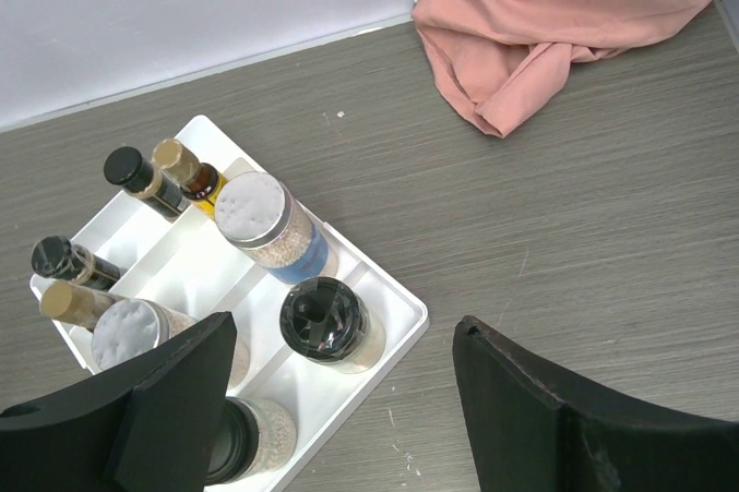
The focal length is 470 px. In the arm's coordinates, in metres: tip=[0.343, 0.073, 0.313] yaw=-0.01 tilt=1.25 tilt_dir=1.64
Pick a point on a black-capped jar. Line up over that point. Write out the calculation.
Black-capped jar: at (63, 261)
Going straight down, the gripper lands at: (426, 403)
Offset right in the picture ≈ -0.311 m
Offset up in the picture ≈ 0.124 m
Picture right, in the arm's axes = (cos(yaw), sin(yaw)) = (cos(-0.01), sin(-0.01)) = (1.000, -0.010)
Picture up, in the arm's axes = (-sin(yaw), cos(yaw)) = (0.010, 1.000)
Move = offset right × picture right + offset up × picture up = -0.311 × (1.000, -0.010) + 0.124 × (0.010, 1.000) = (-0.310, 0.127) m
Goal = tip + move = (0.343, 0.073) + (-0.310, 0.127) = (0.033, 0.200) m
Length of the move = √((-0.310)² + 0.127²) = 0.335 m
Lined up before moving (within 0.02 m)? 0.335 ≥ 0.02, so no
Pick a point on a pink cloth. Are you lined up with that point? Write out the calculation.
Pink cloth: at (503, 44)
Going straight down, the gripper lands at: (426, 403)
Offset right in the picture ≈ 0.104 m
Offset up in the picture ≈ 0.342 m
Picture right, in the arm's axes = (cos(yaw), sin(yaw)) = (cos(-0.01), sin(-0.01)) = (1.000, -0.010)
Picture up, in the arm's axes = (-sin(yaw), cos(yaw)) = (0.010, 1.000)
Move = offset right × picture right + offset up × picture up = 0.104 × (1.000, -0.010) + 0.342 × (0.010, 1.000) = (0.107, 0.341) m
Goal = tip + move = (0.343, 0.073) + (0.107, 0.341) = (0.450, 0.414) m
Length of the move = √(0.107² + 0.341²) = 0.357 m
Lined up (within 0.02 m)? 0.357 ≥ 0.02, so no
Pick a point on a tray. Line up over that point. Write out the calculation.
Tray: at (192, 273)
Going straight down, the gripper lands at: (426, 403)
Offset right in the picture ≈ -0.241 m
Offset up in the picture ≈ 0.142 m
Picture right, in the arm's axes = (cos(yaw), sin(yaw)) = (cos(-0.01), sin(-0.01)) = (1.000, -0.010)
Picture up, in the arm's axes = (-sin(yaw), cos(yaw)) = (0.010, 1.000)
Move = offset right × picture right + offset up × picture up = -0.241 × (1.000, -0.010) + 0.142 × (0.010, 1.000) = (-0.240, 0.144) m
Goal = tip + move = (0.343, 0.073) + (-0.240, 0.144) = (0.103, 0.217) m
Length of the move = √((-0.240)² + 0.144²) = 0.280 m
Lined up before moving (within 0.02 m)? 0.280 ≥ 0.02, so no
